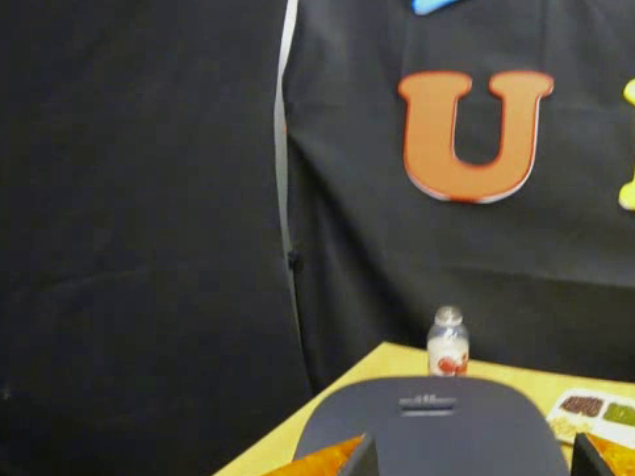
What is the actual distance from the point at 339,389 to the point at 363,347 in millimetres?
567

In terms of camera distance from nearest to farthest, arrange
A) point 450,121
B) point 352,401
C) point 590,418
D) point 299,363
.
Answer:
point 352,401, point 590,418, point 450,121, point 299,363

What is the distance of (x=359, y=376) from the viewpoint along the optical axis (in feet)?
2.287

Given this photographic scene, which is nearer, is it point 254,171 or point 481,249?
point 481,249

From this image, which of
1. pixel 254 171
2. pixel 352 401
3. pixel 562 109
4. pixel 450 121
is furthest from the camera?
pixel 254 171

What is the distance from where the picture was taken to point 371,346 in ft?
3.078

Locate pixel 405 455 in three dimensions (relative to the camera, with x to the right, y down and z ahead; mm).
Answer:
(53, 187, 276)

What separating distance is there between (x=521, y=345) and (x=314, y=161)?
62.6cm

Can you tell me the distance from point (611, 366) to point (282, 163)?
86.5 centimetres

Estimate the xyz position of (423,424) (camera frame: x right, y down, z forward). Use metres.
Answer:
(0.079, 0.178, 0.315)

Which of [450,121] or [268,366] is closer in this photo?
[450,121]

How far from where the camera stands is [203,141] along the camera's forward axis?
0.831 m

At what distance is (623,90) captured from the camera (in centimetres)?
58.0

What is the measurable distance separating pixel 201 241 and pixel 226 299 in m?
0.149

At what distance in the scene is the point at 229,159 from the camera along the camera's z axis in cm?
87.4

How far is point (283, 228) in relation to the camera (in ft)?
3.277

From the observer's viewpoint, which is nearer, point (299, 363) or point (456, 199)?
point (456, 199)

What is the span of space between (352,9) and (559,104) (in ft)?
1.813

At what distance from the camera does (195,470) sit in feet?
2.719

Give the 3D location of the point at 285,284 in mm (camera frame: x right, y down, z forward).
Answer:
(-78, 121, 988)

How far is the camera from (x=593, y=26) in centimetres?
59.4

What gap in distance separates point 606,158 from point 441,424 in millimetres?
627

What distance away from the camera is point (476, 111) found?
753 mm
